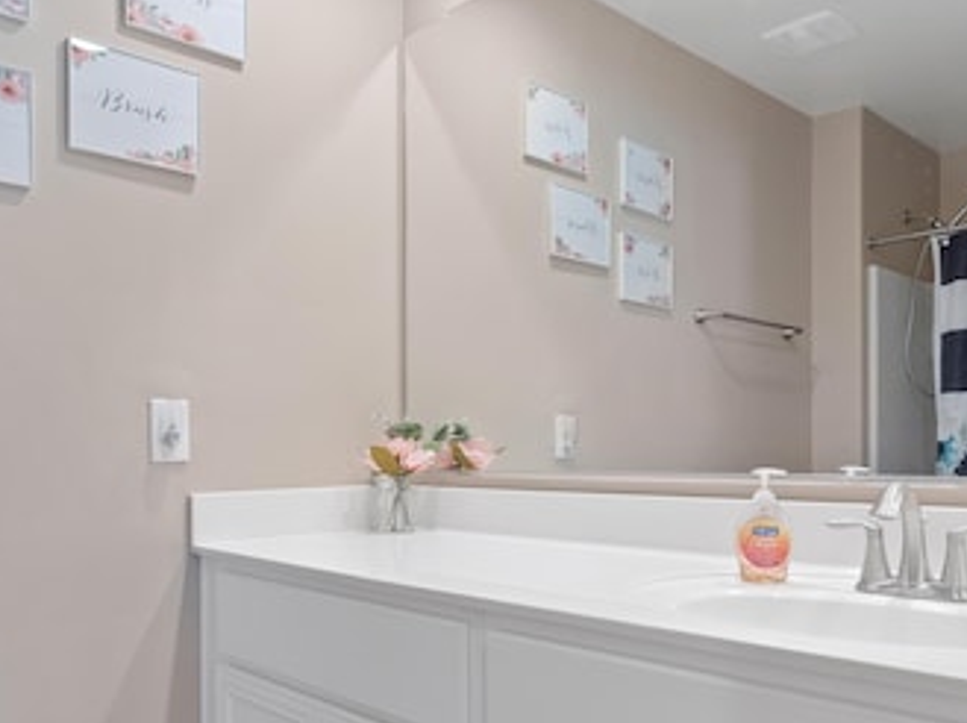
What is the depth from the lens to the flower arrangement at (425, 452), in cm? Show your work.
Edge pixels: (367, 452), (497, 452)
Actual size across the view ~ 27.6 cm
Apparent size = 497 - 367 = 130 px
Focal length ~ 910 px
Distance = focal length * actual size / apparent size = 910 * 27.6 / 130 = 193.2 cm
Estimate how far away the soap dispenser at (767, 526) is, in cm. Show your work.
Edge pixels: (763, 468), (763, 583)
Actual size across the view ~ 16.1 cm
Apparent size = 583 - 468 = 115 px
Distance = focal length * actual size / apparent size = 910 * 16.1 / 115 = 127.4 cm
